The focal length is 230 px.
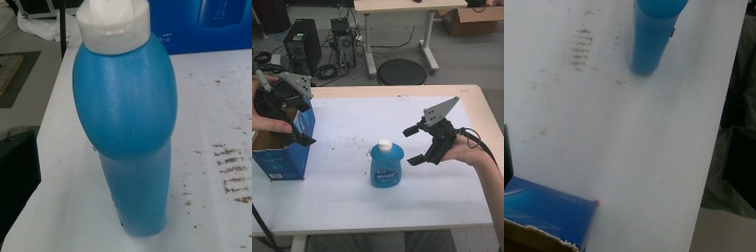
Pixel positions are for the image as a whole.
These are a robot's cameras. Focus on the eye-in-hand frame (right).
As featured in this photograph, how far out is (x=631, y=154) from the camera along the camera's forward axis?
351 millimetres

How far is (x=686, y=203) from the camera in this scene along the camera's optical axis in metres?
0.348

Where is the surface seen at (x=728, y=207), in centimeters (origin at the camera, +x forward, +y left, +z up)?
(46.8, -18.4, -15.6)

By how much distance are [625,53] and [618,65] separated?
0.022m

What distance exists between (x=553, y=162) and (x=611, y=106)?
125 mm

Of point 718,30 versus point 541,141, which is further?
point 718,30

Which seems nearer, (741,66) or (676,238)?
(676,238)

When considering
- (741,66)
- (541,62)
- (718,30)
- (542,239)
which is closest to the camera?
(542,239)

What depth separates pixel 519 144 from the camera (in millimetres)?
340

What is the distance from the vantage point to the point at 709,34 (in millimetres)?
381

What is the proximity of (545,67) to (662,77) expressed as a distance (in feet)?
0.616

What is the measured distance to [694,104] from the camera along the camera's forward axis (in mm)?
366

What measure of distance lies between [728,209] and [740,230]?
65.3 cm

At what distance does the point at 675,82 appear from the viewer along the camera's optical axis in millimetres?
368

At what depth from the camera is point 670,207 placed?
346 millimetres

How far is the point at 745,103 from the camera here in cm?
50.2

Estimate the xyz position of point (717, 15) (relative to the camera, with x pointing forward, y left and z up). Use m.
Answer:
(0.385, -0.136, 0.175)
